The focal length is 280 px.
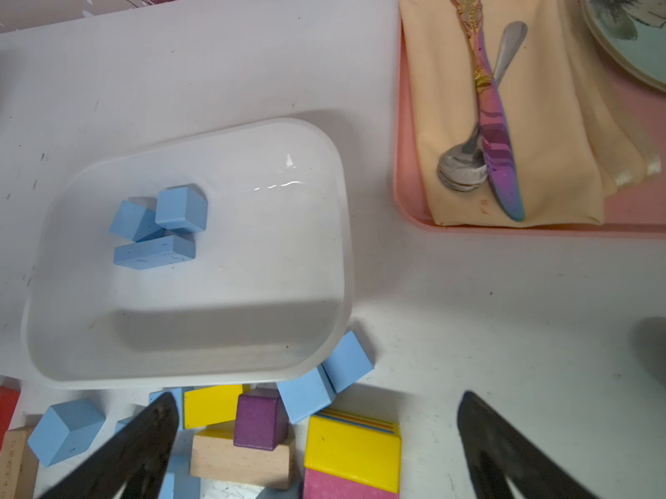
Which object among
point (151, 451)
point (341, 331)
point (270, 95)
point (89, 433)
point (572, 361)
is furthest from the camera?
point (270, 95)

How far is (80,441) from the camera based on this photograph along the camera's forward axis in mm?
216

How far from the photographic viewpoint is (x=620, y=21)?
0.230m

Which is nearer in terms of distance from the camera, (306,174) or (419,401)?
(419,401)

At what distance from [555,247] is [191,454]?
29.9 centimetres

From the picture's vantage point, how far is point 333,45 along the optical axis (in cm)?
29.3

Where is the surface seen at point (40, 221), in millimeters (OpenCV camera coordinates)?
(-338, -30, 302)

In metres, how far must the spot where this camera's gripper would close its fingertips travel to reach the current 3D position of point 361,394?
0.124

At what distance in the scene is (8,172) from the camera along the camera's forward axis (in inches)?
13.06

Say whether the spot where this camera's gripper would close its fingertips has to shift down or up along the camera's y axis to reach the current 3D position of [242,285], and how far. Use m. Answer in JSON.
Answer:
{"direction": "up", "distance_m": 0.021}

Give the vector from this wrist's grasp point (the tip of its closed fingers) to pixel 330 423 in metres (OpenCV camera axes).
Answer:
(0.003, 0.053, 0.083)

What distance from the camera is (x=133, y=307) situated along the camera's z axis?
25.2cm

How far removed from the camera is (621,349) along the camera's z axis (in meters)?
0.190

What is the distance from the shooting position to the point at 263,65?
0.994 feet

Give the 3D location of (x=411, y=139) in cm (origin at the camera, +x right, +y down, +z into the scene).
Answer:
(6.7, -8.9, 24.8)

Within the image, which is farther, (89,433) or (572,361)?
(89,433)

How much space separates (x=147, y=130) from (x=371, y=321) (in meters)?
0.315

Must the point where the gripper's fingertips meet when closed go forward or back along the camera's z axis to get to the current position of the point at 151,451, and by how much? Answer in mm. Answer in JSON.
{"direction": "back", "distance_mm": 17}

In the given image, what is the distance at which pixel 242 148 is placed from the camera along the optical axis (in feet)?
0.718

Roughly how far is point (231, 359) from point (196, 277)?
79 millimetres

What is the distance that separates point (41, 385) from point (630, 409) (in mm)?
464

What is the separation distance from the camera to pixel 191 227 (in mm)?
245

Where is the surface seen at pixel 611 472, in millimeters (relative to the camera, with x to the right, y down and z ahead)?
(163, 123, 176)

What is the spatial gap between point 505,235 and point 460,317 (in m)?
0.068

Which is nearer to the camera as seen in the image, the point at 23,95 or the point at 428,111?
the point at 428,111

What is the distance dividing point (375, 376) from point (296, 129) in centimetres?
17.7

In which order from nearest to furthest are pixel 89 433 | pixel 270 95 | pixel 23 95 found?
pixel 89 433 → pixel 270 95 → pixel 23 95
